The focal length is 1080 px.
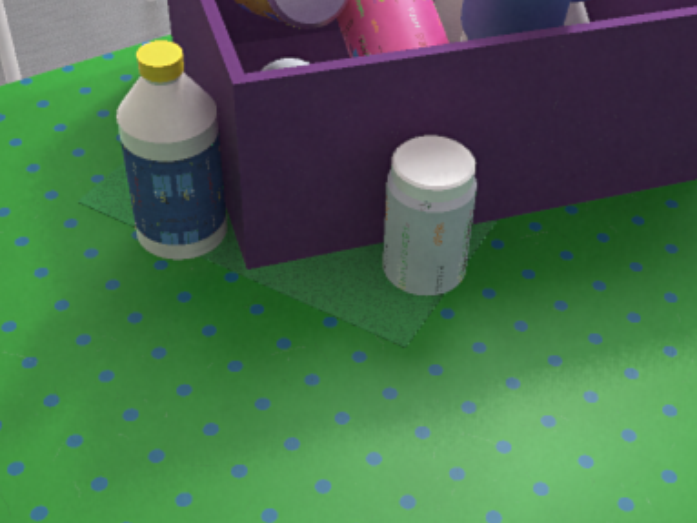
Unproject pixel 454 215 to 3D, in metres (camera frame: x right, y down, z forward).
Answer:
(0.073, -0.032, 0.744)

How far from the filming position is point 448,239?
75.9 cm

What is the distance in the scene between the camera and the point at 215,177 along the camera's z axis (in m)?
0.797

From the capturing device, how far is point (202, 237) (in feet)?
2.692

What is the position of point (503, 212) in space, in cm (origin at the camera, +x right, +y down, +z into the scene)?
(12.5, -3.9, 86.1)

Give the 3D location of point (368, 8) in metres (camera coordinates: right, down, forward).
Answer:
(0.015, -0.186, 0.797)

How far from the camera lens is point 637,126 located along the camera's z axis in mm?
838

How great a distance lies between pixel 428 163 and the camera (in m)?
0.744

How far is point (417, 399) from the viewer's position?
0.737 m

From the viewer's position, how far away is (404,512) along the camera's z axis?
0.675m

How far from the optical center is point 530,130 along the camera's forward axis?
2.647 ft

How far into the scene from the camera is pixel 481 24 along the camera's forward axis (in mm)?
800
